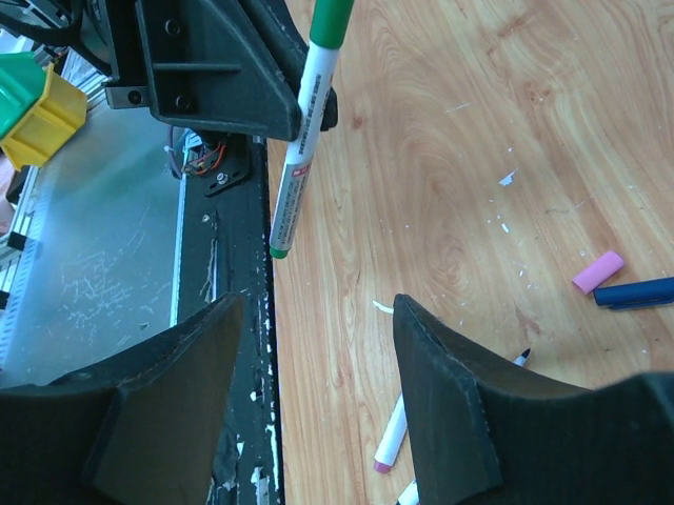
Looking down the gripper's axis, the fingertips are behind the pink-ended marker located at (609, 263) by 7.6 centimetres.
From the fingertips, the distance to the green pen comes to 9.3 centimetres.
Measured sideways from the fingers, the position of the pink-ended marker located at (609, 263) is 17.8 centimetres right.
